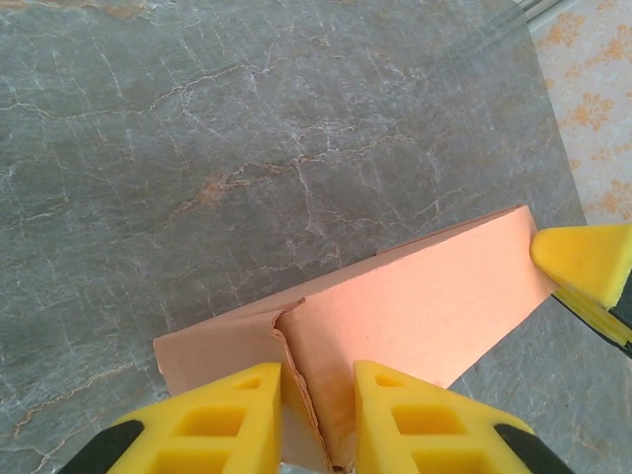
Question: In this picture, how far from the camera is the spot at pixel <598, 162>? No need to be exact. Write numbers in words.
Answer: Fifty-seven centimetres

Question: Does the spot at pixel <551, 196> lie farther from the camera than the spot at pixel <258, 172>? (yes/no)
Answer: Yes

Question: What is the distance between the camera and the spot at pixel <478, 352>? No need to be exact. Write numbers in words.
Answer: Thirteen centimetres

